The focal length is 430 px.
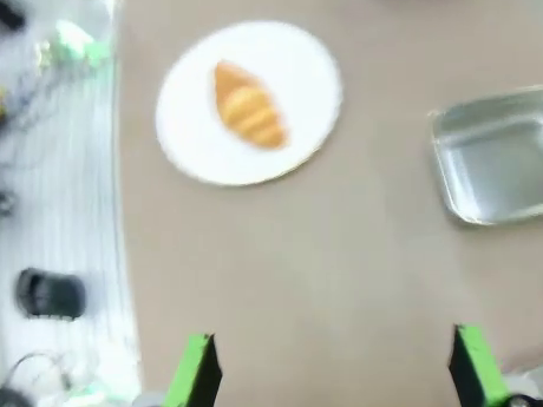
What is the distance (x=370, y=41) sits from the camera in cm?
49.9

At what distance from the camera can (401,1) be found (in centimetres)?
50.7

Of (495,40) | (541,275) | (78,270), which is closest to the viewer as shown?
(541,275)

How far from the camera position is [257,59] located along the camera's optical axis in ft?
1.724

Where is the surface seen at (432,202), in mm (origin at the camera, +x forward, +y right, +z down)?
(428, 170, -2)

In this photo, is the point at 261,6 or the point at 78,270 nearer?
the point at 261,6

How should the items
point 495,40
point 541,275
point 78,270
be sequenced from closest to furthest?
point 541,275 < point 495,40 < point 78,270

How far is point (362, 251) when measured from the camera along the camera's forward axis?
1.419 ft

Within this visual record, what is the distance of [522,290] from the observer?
378 millimetres

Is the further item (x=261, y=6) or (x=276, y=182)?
(x=261, y=6)

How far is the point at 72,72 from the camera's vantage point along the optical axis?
81.5cm

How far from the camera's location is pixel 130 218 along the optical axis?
515 millimetres

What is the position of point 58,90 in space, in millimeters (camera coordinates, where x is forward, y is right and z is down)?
(811, -457, -242)

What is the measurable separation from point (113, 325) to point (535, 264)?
60.6 cm

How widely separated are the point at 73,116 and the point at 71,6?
24.8 cm

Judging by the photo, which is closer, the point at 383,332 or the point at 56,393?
the point at 383,332

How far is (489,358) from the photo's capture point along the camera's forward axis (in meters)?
0.111

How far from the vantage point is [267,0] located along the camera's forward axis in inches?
21.91

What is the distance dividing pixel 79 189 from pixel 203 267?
391 mm

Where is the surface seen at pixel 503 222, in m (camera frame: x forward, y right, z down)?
(0.362, 0.219, 0.016)

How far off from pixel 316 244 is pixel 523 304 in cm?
22.9

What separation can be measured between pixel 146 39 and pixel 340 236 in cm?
41.3

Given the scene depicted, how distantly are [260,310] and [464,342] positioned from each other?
0.338 m
